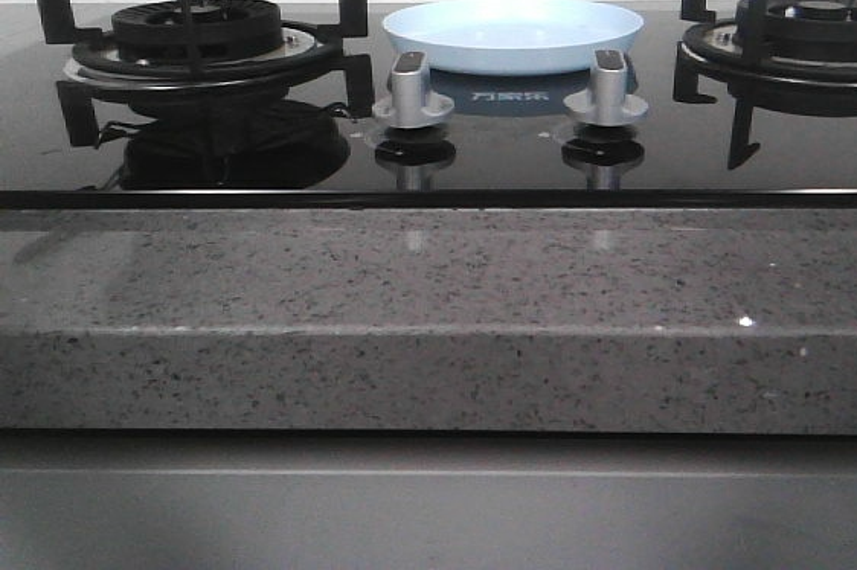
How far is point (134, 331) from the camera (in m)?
0.24
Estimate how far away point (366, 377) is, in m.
0.24
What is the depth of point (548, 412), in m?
0.24
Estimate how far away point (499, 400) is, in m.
0.24
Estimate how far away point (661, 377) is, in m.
0.24
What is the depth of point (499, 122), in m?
0.84
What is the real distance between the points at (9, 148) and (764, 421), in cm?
90.2
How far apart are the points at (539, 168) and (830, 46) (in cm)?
42.2
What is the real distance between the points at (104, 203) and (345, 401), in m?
0.15
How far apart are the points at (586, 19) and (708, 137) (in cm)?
30.5
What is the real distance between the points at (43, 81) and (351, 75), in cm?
47.9
